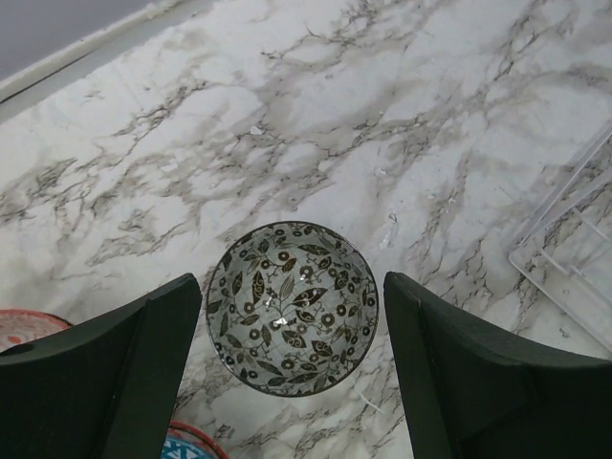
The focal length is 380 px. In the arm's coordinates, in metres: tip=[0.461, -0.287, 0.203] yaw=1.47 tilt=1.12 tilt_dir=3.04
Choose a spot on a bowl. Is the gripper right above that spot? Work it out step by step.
Bowl: at (292, 296)
Going straight down, the gripper lands at: (297, 305)
Offset right in the picture ≈ -0.005 m
Offset up in the picture ≈ 0.008 m
Picture right, in the arm's axes = (cos(yaw), sin(yaw)) = (cos(1.47), sin(1.47)) = (0.101, 0.995)
Picture up, in the arm's axes = (-sin(yaw), cos(yaw)) = (-0.995, 0.101)
Move = offset right * picture right + offset up * picture up = -0.005 * (0.101, 0.995) + 0.008 * (-0.995, 0.101) = (-0.008, -0.004) m
New position = tip + move = (0.461, -0.287) + (-0.008, -0.004) = (0.453, -0.291) m
Length of the move = sqrt((-0.008)^2 + (-0.004)^2) = 0.009 m
Lined up (within 0.02 m)? 0.009 < 0.02, so yes
